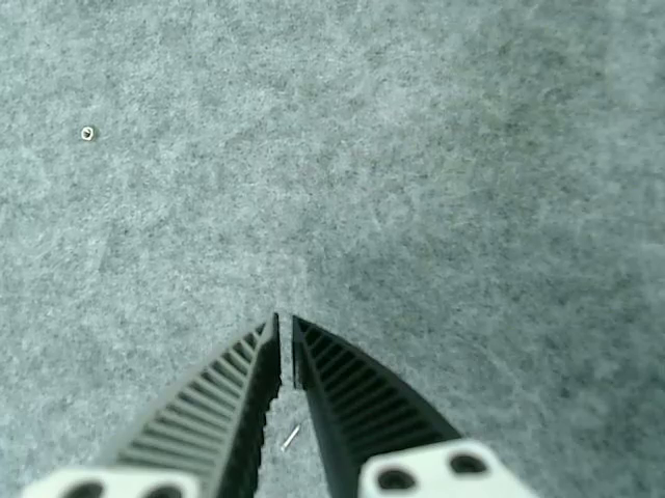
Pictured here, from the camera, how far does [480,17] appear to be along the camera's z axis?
161 millimetres

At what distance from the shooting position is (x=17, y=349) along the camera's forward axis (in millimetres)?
179

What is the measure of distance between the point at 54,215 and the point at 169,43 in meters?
0.080

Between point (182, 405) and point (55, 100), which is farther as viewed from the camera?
point (55, 100)

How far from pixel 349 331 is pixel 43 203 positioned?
13.0 centimetres

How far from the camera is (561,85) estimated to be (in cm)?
15.3

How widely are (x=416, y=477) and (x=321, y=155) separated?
0.385ft

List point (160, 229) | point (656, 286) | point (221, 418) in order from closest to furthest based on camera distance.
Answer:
point (221, 418)
point (656, 286)
point (160, 229)

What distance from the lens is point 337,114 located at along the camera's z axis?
0.545 ft

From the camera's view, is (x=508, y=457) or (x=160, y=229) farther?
(x=160, y=229)

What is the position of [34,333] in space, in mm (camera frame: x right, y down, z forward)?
(-112, 32, 178)

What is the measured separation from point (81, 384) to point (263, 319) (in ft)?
0.240

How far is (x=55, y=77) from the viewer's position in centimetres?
19.0

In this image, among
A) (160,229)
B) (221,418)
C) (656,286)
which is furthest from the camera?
(160,229)

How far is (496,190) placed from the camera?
15.3 cm

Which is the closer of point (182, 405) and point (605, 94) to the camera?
point (182, 405)

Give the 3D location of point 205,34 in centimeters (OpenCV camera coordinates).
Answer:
(-4.7, -8.2, 17.9)

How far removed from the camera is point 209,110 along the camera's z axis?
175mm

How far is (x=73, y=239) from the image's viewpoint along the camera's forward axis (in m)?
0.180

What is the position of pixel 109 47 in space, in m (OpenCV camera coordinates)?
(-0.087, -0.080, 0.187)

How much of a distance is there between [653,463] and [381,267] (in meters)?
0.098

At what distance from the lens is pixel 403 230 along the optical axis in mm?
157

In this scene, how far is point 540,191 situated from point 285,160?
0.283 feet
